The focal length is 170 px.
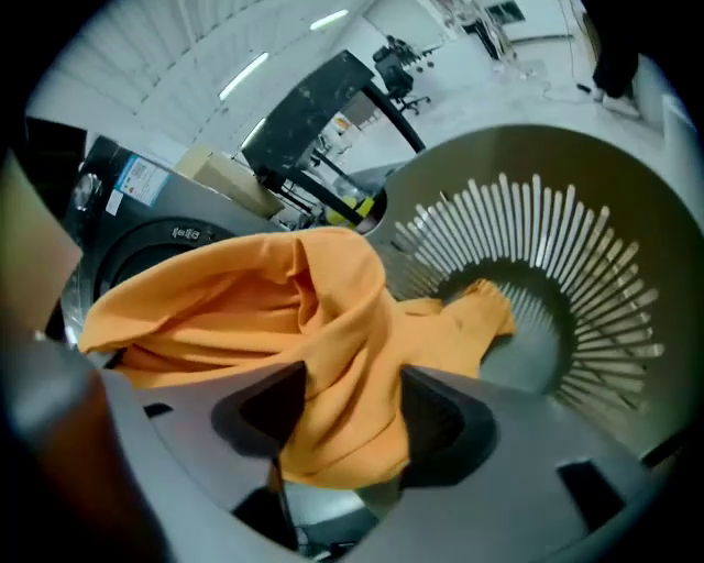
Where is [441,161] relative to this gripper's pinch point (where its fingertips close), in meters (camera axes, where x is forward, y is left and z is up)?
(0.054, -0.111, 0.199)

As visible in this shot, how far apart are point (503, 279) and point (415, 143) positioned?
2.123 feet

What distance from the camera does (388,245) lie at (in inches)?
10.29

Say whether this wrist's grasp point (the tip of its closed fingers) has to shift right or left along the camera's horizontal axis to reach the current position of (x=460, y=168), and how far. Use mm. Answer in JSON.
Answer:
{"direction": "right", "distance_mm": 136}

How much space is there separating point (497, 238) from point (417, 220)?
14.5 centimetres

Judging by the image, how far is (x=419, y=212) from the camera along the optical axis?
0.751 ft

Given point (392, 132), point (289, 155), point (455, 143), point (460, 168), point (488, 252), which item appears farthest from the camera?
point (392, 132)

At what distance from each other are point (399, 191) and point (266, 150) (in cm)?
40.9

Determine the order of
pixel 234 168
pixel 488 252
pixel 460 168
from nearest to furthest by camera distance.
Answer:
pixel 460 168
pixel 488 252
pixel 234 168

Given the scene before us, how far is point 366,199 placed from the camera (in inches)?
25.80

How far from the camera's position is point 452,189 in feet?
0.617

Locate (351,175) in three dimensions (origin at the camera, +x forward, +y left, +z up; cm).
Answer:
(107.1, 2.7, 76.8)

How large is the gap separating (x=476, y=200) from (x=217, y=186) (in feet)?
3.115

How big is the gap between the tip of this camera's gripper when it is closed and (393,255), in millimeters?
206

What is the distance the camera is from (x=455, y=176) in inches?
6.70

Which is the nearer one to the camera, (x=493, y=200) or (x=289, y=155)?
(x=493, y=200)

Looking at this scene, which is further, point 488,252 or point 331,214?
point 331,214

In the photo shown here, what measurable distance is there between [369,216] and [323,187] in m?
0.300

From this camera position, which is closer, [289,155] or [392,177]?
[392,177]

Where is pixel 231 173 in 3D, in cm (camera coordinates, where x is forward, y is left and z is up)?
(59.2, 58.6, 51.7)

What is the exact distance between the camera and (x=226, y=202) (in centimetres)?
23.1

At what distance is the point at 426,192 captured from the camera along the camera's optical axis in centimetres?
20.4

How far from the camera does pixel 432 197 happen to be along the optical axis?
20.7 cm

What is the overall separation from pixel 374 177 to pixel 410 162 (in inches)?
29.52

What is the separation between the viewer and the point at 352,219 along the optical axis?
23.19 inches

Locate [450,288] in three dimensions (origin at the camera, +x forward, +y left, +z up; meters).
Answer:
(0.354, -0.221, -0.016)
